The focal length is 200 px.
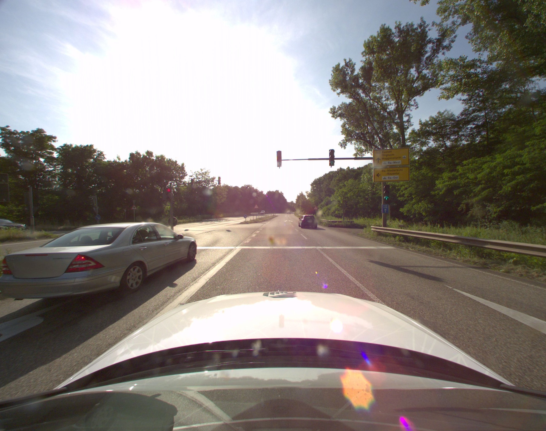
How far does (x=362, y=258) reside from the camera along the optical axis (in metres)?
7.04

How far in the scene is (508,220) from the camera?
1650 centimetres

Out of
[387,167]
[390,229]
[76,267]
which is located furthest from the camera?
[387,167]

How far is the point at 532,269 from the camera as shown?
5100 millimetres

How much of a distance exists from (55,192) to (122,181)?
33.3 feet

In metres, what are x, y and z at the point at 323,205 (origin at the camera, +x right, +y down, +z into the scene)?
(15.25, -2.77, 66.52)

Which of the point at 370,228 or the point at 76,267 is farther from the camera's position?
the point at 370,228

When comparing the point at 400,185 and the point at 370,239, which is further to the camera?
the point at 400,185

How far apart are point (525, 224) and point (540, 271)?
61.4 ft

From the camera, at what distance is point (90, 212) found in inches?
1453

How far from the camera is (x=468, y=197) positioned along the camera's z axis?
877 inches

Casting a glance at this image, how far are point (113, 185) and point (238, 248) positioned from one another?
4284 cm

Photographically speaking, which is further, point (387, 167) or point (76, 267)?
point (387, 167)

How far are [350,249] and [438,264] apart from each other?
306 centimetres

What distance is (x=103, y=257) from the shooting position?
3590 mm

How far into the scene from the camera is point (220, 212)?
6495 cm

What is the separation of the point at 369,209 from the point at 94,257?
3672cm

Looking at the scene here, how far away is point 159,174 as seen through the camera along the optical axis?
4025cm

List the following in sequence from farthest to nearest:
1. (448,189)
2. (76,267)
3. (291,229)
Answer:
(448,189)
(291,229)
(76,267)

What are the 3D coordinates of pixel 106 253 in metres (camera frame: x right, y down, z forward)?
(-3.03, 0.69, 3.63)

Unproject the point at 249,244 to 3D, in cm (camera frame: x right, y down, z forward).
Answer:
(-137, 150, 1024)

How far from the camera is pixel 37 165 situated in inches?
1261

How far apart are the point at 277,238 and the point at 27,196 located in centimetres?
1773
